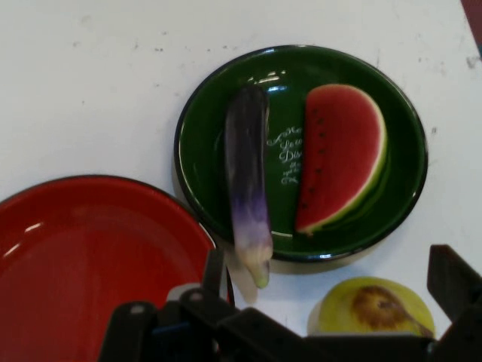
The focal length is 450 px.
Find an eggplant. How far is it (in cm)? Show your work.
Position in the image: (247, 181)
Edges: (227, 187), (264, 186)
Size in the image = √((264 - 227)² + (187 - 186)²) = 37 px
Real size ≈ 3.0 cm
Distance from the camera = focal length × real size / size in the image = 450 × 3.0 / 37 = 36.5 cm
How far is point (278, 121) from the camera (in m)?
0.451
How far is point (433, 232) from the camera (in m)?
0.395
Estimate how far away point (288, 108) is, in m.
0.458
